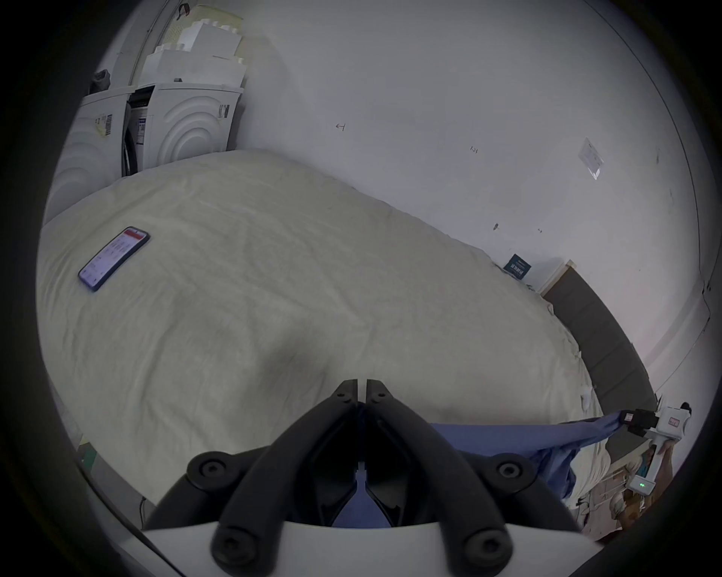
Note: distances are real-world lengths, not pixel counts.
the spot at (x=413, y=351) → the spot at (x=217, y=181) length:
68.6 cm
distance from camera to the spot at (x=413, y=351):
34.4 cm
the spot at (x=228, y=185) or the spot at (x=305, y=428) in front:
the spot at (x=305, y=428)
